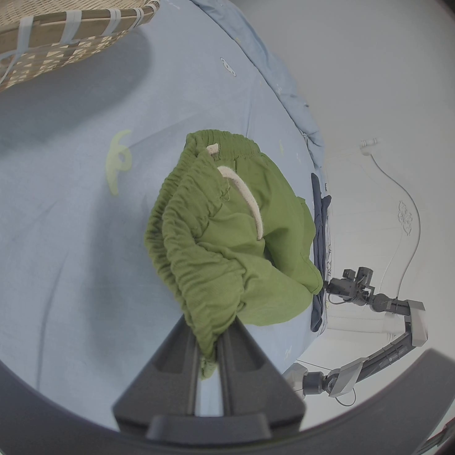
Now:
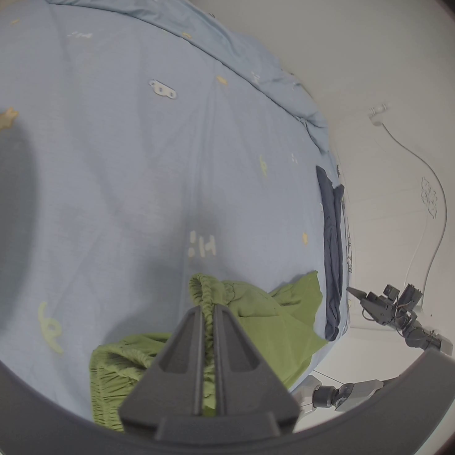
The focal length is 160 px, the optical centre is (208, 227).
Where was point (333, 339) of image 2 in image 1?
[316, 329]
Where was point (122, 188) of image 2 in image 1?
[208, 102]
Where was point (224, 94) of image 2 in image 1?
[260, 90]
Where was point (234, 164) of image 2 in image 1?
[266, 134]
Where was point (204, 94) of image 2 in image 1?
[249, 83]
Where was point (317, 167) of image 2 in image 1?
[312, 174]
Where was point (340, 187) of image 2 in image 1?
[328, 197]
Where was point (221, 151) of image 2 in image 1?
[259, 121]
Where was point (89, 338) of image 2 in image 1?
[155, 191]
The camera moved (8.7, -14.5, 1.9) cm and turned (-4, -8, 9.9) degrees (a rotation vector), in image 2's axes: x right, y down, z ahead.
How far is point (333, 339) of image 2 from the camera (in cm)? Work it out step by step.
Match in image 1: (316, 329)
Lens distortion: too large to triangulate
Depth ≈ 46.1 cm
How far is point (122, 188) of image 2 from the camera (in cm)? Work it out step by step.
Match in image 1: (208, 102)
Lens distortion: too large to triangulate
Depth ≈ 15.8 cm
